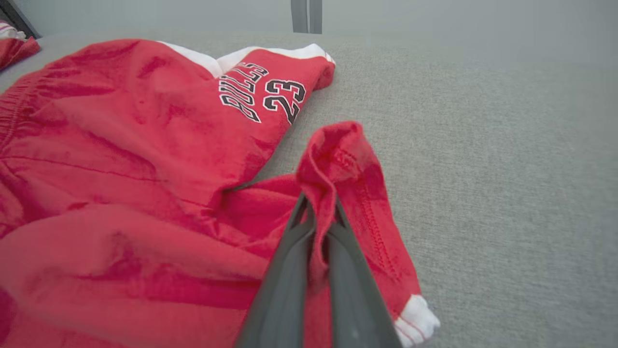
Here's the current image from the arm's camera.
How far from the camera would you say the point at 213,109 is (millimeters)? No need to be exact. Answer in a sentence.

In this image, the depth of the point at 213,109 is roughly 149 mm.

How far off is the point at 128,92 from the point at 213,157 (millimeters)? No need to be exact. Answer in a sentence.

The segment joining the point at 213,157 and the point at 128,92 has a length of 111 mm.

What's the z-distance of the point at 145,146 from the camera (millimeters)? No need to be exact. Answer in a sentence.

Seen from the camera, the point at 145,146 lies at a depth of 152 mm.

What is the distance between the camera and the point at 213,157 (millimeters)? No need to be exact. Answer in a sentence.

The camera is separated from the point at 213,157 by 143 mm.

